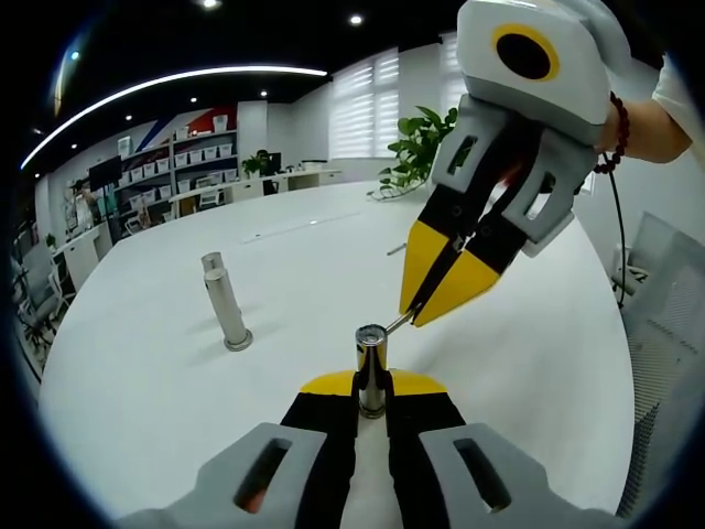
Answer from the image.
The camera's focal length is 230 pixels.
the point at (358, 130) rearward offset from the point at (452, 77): 55.8 in
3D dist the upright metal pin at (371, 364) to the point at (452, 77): 120.2 in
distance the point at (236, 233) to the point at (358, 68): 160.7 in
